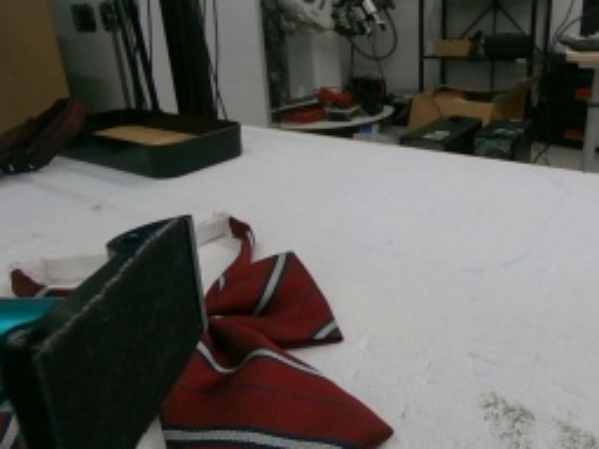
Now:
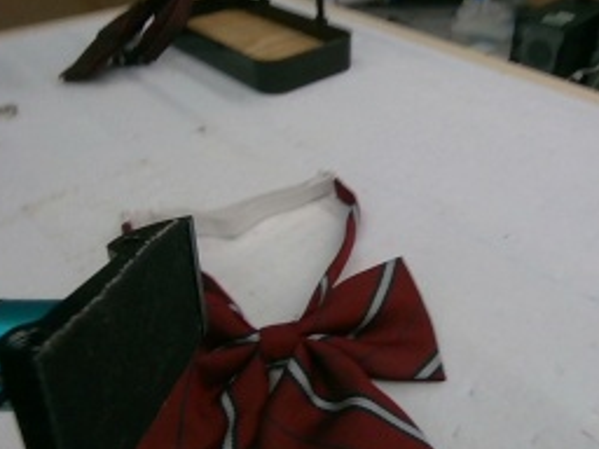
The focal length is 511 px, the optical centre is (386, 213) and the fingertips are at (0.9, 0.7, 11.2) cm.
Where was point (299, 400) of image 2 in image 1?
[202, 367]
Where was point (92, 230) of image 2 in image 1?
out of view
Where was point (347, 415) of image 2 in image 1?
[247, 364]
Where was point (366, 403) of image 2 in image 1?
[266, 352]
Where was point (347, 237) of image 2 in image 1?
[242, 254]
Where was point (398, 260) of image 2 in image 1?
[290, 254]
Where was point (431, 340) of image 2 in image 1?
[327, 311]
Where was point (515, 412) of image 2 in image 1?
[409, 352]
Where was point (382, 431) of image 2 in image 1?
[281, 370]
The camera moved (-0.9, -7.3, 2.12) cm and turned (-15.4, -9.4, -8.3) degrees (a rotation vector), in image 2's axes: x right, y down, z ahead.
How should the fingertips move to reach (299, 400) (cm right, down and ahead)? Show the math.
In image 1: (202, 367)
Lens distortion: small
Without the rotation = (202, 367) rotated by (15.4, 9.4, 8.3) degrees = (288, 202)
Shift in y = 202 - 400 = -198 px
Pixels from centre = 202 - 213 = -11 px
Depth = (focal length × move down - pixels from centre × move ahead) / shift = (511 × (-7.3) - (-11) × 2.12) / (-198) = (-3730.3 - (-23.32)) / (-198) = -3706.98 / (-198) = 18.7 cm
Right of the camera = (x - centre x) × depth / focal length = (299 - 386) × 18.7 / 511 = -3.2 cm
Down from the camera = (y - centre y) × depth / focal length = (400 - 213) × 18.7 / 511 = 6.8 cm
Offset = (right, down, depth) - fingertips = (-3.2, 6.8, 18.7) - (0.9, 0.7, 11.2) = (-4.1, 6.1, 7.5) cm
Is that point where the fingertips would close? no
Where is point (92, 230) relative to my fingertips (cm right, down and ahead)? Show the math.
In image 1: out of view, so can't triangulate
Estimated depth ≈ 27.4 cm
Right of the camera = (x - centre x) × depth / focal length = (92 - 386) × 27.4 / 511 = -15.8 cm
Down from the camera = (y - centre y) × depth / focal length = (230 - 213) × 27.4 / 511 = 0.9 cm
Offset = (right, down, depth) - fingertips = (-15.8, 0.9, 27.4) - (0.9, 0.7, 11.2) = (-16.7, 0.2, 16.2) cm
Is that point where the fingertips would close? no
